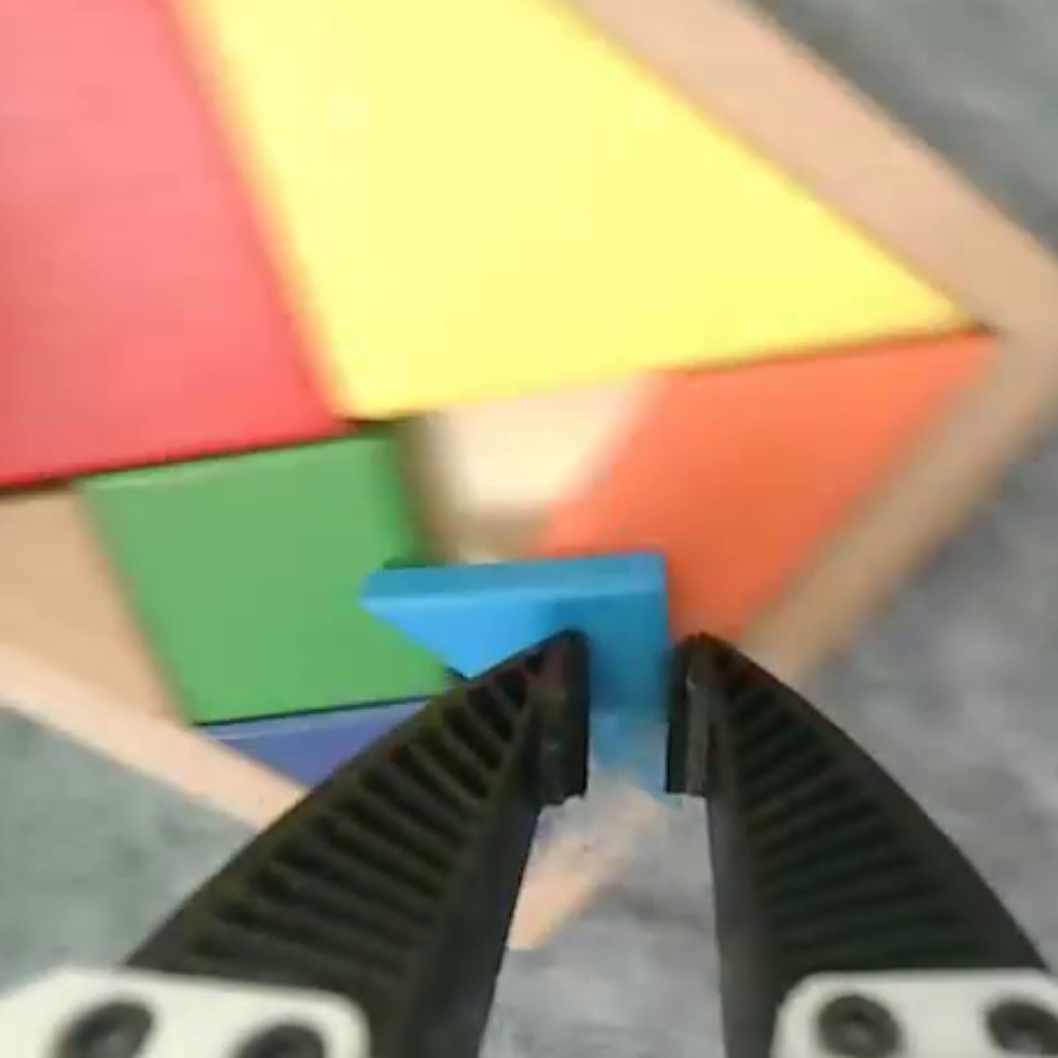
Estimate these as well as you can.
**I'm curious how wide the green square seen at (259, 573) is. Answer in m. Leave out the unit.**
0.036

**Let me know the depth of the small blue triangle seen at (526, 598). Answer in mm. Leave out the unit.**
126

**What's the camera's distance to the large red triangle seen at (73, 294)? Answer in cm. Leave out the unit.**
11.4

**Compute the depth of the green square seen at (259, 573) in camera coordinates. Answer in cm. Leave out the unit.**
12.9

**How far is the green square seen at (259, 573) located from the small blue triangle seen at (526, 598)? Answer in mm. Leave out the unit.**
33

